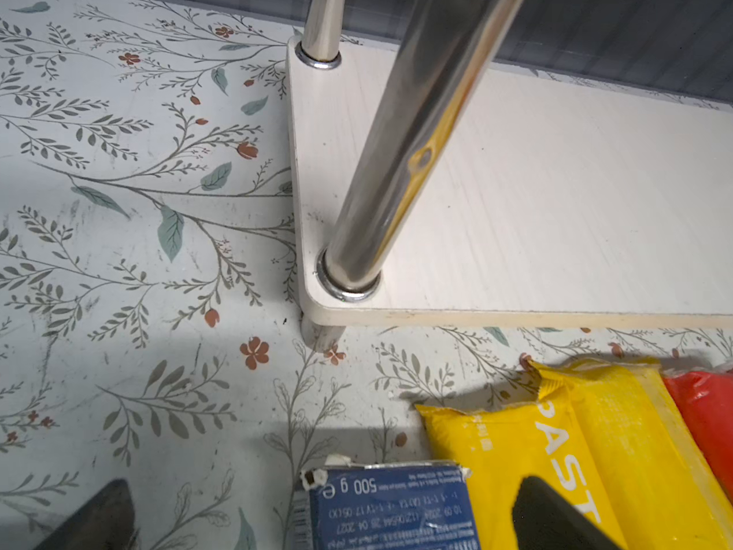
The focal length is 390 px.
foreground pick, pixel column 515, row 439 vs pixel column 73, row 154: Pixel column 515, row 439.
camera-to-pixel column 126, row 12 distance: 32 cm.
straight-line distance pixel column 193, row 549 to pixel column 4, row 308: 15 cm.
dist pixel column 515, row 439 to pixel column 73, row 154: 31 cm.
depth order pixel column 410, row 343 vs pixel column 193, row 549 - farther: Pixel column 410, row 343.
d(pixel column 410, row 343, pixel column 418, row 128): 16 cm.
